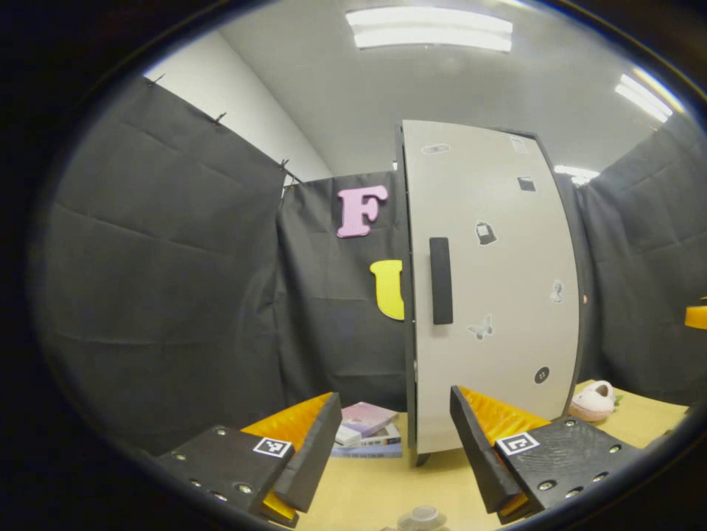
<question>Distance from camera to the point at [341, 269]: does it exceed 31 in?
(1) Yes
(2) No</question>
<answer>1</answer>
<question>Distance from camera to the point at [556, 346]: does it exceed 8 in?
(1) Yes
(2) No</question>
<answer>1</answer>
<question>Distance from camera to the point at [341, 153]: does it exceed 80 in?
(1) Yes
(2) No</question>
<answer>1</answer>
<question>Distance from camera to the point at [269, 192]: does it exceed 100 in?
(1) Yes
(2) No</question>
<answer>2</answer>
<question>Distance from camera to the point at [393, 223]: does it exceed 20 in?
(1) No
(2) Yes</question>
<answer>2</answer>
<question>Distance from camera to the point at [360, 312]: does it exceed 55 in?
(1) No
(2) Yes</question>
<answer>1</answer>
